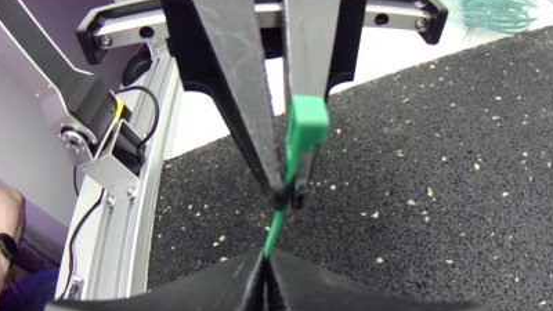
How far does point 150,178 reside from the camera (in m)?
0.38

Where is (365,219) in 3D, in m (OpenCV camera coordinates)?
(0.074, 0.052, 0.248)

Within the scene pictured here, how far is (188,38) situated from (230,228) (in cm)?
22.5

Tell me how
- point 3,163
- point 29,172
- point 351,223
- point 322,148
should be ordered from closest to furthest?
point 351,223
point 322,148
point 3,163
point 29,172

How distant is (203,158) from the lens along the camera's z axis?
38.4cm

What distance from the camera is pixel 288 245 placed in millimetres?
263

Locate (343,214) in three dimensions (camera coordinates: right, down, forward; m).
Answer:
(0.057, 0.050, 0.259)

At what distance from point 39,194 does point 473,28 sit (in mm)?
1609

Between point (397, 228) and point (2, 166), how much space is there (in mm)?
1481

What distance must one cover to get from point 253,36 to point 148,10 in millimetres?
70

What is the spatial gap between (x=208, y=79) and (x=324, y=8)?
0.184 ft

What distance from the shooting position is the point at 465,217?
21.1 cm

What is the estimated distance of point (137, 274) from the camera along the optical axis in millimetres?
293

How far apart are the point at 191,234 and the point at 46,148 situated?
4.473ft

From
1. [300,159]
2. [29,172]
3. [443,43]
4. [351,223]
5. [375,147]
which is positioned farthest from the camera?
[29,172]

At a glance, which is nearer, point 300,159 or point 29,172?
point 300,159

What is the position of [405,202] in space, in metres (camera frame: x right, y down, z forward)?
(0.107, 0.038, 0.242)

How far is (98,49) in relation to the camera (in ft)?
0.39

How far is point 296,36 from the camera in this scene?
0.264 ft

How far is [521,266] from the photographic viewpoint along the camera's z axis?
6.55 inches

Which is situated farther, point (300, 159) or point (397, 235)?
point (397, 235)

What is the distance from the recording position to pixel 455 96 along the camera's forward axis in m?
0.29

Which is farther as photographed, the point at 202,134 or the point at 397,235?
the point at 202,134
